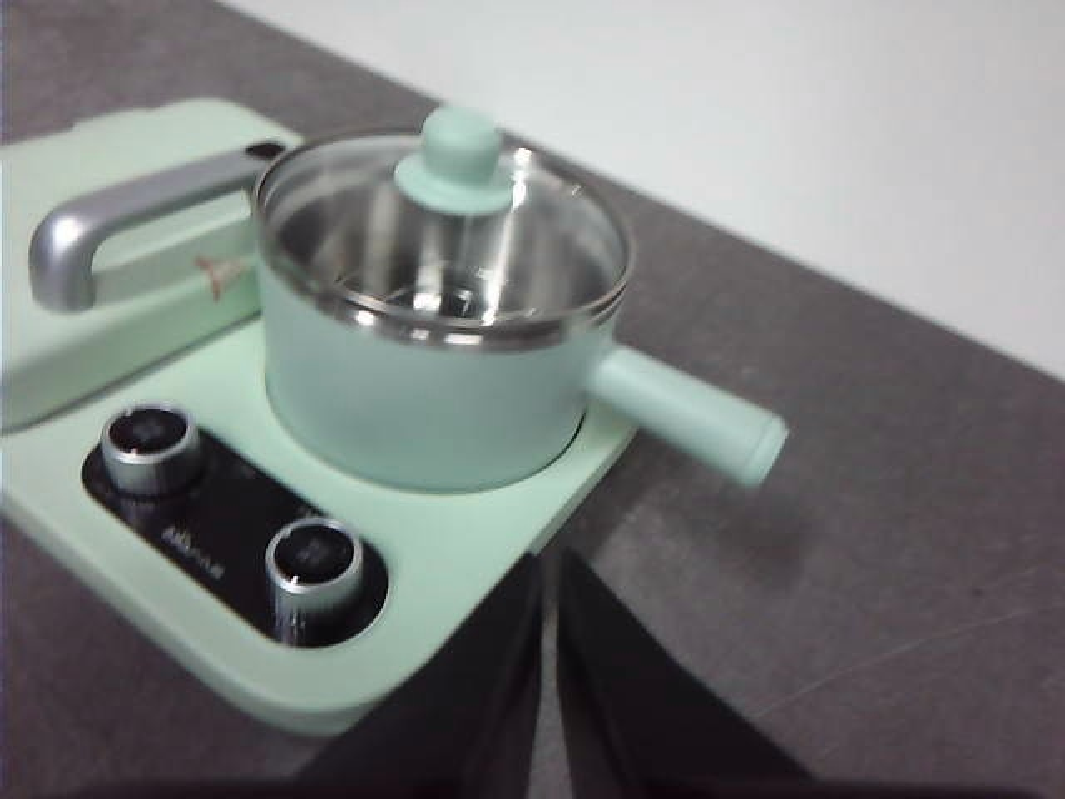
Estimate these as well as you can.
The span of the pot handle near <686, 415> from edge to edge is 2.8 cm.
